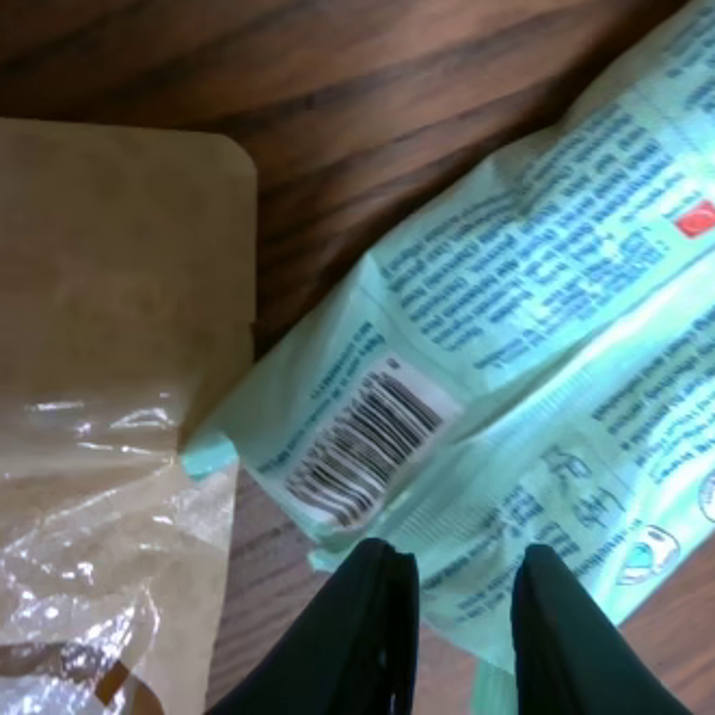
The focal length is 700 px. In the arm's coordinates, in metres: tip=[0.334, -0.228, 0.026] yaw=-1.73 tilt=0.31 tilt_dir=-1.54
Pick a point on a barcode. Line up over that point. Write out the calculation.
Barcode: pixel (389, 422)
Where the gripper would land: (423, 517)
Gap right in the picture ≈ -0.003 m
Gap up in the picture ≈ 0.015 m
Picture right, in the arm's axes = (cos(yaw), sin(yaw)) = (cos(-1.73), sin(-1.73)) = (-0.159, -0.987)
Picture up, in the arm's axes = (-sin(yaw), cos(yaw)) = (0.987, -0.159)
Move = gap right × picture right + gap up × picture up = -0.003 × (-0.159, -0.987) + 0.015 × (0.987, -0.159) = (0.015, 0.001) m
Target = tip + move = (0.334, -0.228) + (0.015, 0.001) = (0.349, -0.227) m
Length of the move = √(0.015² + 0.001²) = 0.015 m
Lined up to begin with (within 0.02 m)? 0.015 < 0.02, so yes
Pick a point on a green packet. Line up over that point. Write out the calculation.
Green packet: pixel (590, 346)
Where the gripper would land: (423, 517)
Gap right in the picture ≈ 0.025 m
Gap up in the picture ≈ 0.027 m
Picture right, in the arm's axes = (cos(yaw), sin(yaw)) = (cos(-1.73), sin(-1.73)) = (-0.159, -0.987)
Picture up, in the arm's axes = (-sin(yaw), cos(yaw)) = (0.987, -0.159)
Move = gap right × picture right + gap up × picture up = 0.025 × (-0.159, -0.987) + 0.027 × (0.987, -0.159) = (0.023, -0.029) m
Target = tip + move = (0.334, -0.228) + (0.023, -0.029) = (0.357, -0.257) m
Length of the move = √(0.023² + (-0.029)²) = 0.037 m
Lined up to begin with (within 0.02 m)? 0.037 ≥ 0.02, so no
